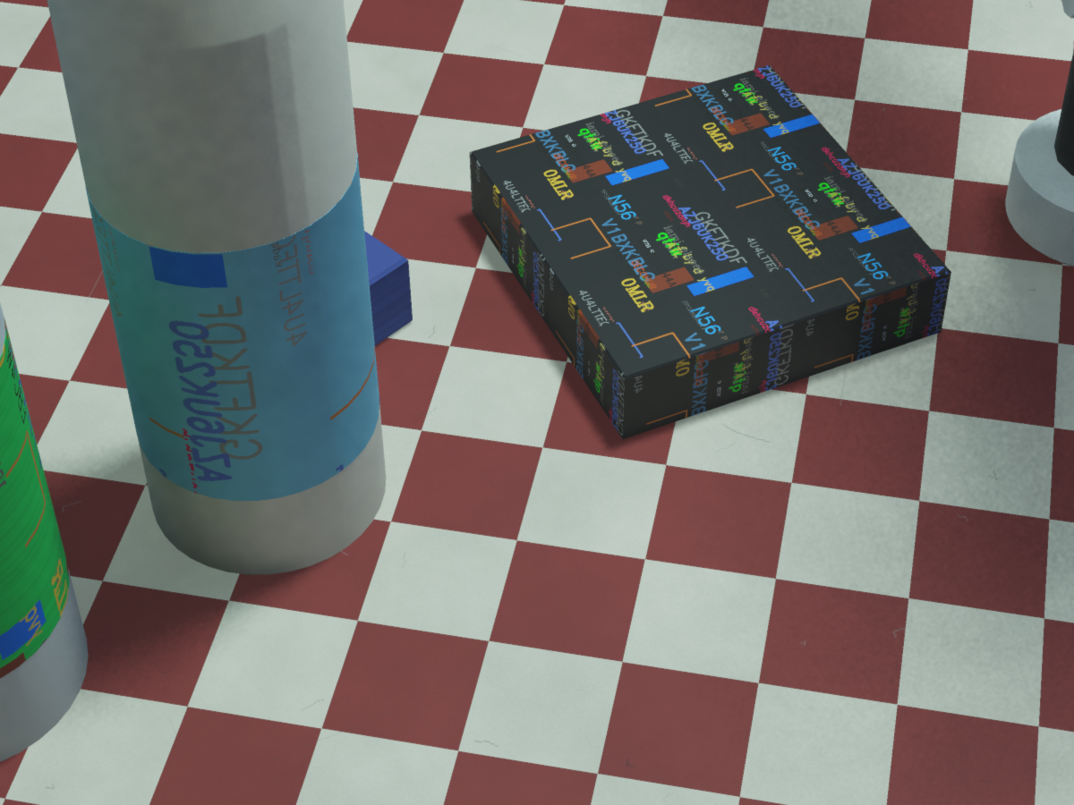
Prompt: Depth of the box near (704,248) from the viewer? Round it.
Response: 0.85 meters

Prompt: How far are the spot at (839,358) and the box near (704,248) from each other? Round it.
Response: 0.07 meters

Prompt: Looking at this photo, what's the depth of the spot at (950,125)? Round it.
Response: 0.96 meters

Prompt: Determine whether the spot at (839,358) is located at a distance greater than 0.5 meters from the camera. Return a boolean.
Response: true

